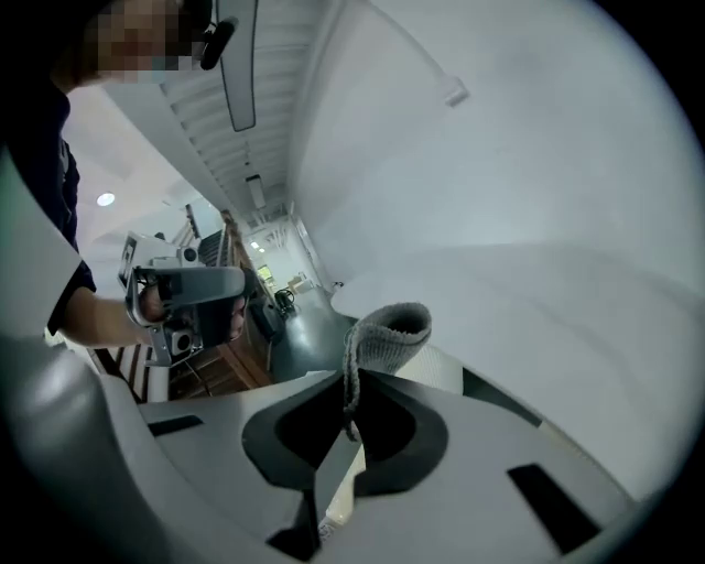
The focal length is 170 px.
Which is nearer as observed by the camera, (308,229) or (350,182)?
(350,182)

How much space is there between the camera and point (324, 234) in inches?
88.46

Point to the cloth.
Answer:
[389, 327]

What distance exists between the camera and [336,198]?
149.9 centimetres

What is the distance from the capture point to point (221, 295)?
130 mm

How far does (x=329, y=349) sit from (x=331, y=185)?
1655 mm

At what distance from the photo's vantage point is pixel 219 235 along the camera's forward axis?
11.692 ft

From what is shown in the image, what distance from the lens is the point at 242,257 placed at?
2.564 m

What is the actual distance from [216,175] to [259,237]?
8.689 ft

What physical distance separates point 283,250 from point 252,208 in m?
1.543

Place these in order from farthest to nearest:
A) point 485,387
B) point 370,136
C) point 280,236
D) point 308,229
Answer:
point 280,236 → point 308,229 → point 370,136 → point 485,387

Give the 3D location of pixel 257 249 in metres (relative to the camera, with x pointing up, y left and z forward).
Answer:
(0.965, 2.657, 4.293)

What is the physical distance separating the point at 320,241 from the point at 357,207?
4.833ft

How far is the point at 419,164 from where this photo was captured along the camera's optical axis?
638mm

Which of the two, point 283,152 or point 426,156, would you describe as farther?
point 283,152

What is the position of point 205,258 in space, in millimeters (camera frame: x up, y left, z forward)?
(559, 3222, 2962)

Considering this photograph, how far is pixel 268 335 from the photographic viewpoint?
2130 millimetres

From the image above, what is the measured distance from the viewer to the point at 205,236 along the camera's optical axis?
3.564m
